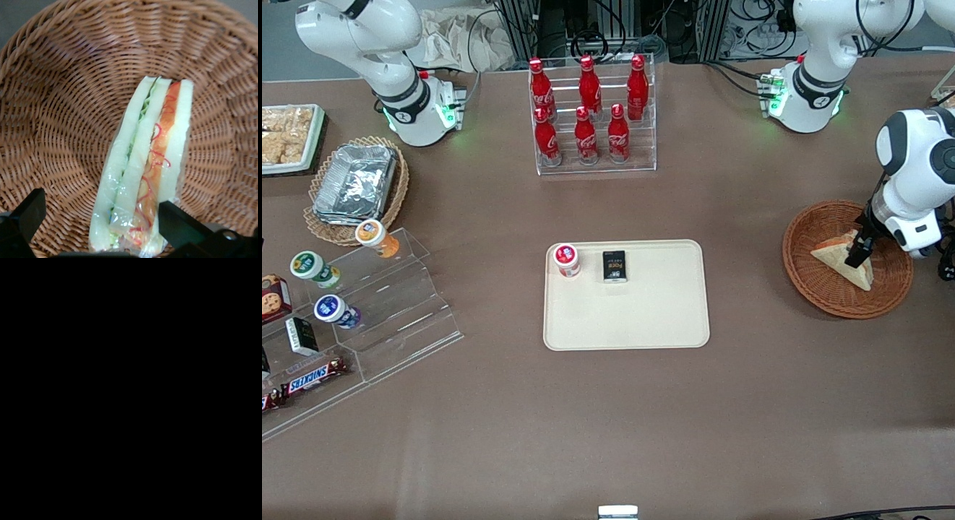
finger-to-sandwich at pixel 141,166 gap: 1.7 inches.
